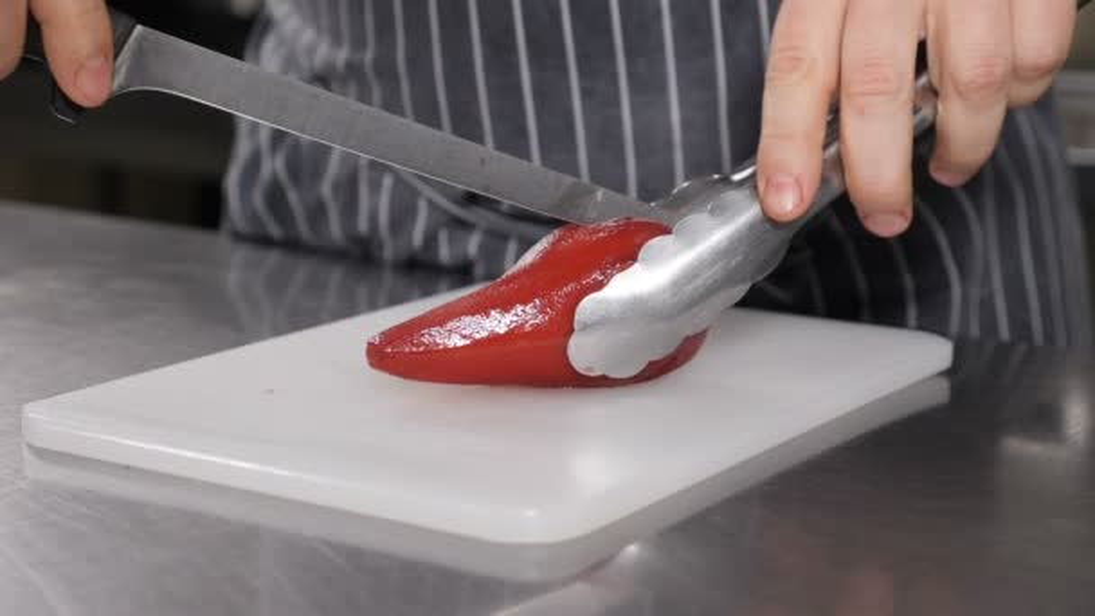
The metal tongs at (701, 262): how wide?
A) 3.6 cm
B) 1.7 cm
A
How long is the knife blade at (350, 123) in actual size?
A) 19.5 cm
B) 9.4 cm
A
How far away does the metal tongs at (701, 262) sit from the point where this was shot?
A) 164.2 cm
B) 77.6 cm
B
